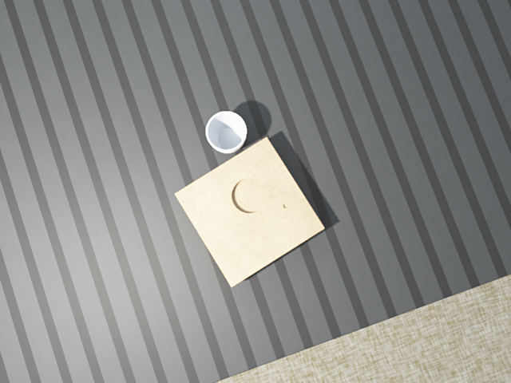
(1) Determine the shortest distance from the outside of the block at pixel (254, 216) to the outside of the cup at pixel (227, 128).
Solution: 0.006 metres
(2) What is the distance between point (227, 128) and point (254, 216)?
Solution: 0.148 metres
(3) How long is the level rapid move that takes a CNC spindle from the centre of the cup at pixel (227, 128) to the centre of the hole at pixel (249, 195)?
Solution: 0.096 metres
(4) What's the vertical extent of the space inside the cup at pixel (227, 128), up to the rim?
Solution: 0.050 metres
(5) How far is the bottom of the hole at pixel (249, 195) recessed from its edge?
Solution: 0.008 metres
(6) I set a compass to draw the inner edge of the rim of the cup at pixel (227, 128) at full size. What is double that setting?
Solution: 0.053 metres
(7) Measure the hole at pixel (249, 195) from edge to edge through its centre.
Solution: 0.051 metres
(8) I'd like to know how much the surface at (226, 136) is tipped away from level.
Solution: 0°
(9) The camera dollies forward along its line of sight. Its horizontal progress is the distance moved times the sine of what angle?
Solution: 4°
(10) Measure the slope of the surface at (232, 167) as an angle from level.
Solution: 0°
